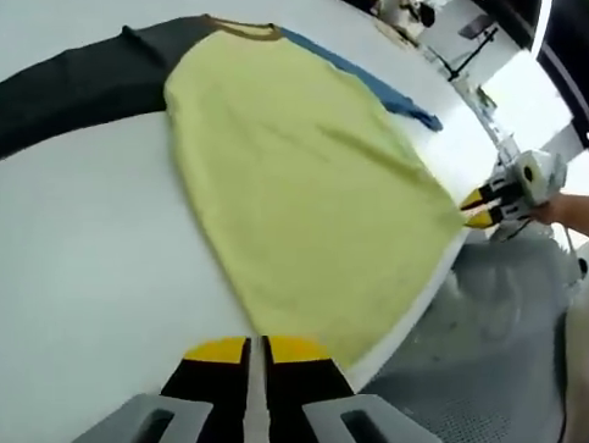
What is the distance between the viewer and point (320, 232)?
0.206 metres

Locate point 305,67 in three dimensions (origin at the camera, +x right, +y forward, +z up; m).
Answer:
(0.021, 0.319, 0.215)

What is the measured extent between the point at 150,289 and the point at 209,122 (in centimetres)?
14.2

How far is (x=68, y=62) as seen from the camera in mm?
142

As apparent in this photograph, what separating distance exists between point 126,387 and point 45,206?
0.121 m

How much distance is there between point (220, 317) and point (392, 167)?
0.266 m

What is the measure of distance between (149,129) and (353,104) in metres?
0.280

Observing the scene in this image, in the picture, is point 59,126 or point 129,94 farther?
point 129,94

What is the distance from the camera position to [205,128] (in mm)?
193

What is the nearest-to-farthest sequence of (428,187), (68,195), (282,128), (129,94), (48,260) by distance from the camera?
(48,260) → (68,195) → (129,94) → (282,128) → (428,187)

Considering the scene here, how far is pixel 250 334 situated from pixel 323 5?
1024 millimetres

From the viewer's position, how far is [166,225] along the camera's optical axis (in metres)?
0.147

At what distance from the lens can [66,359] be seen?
0.083 metres

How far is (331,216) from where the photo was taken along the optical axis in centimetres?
21.9

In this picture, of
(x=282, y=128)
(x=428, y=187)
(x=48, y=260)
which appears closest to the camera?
(x=48, y=260)

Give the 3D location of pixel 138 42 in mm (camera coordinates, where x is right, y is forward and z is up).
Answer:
(-162, 192, 197)

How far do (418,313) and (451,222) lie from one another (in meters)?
0.177

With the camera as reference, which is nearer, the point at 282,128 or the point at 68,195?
the point at 68,195

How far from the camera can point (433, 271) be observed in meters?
0.272

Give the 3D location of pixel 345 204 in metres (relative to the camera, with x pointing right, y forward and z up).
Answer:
(0.047, 0.236, 0.016)

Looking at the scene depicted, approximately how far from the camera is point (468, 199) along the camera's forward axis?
1.114ft

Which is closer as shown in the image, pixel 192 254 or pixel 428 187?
pixel 192 254

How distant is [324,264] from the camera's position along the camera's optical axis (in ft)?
0.641
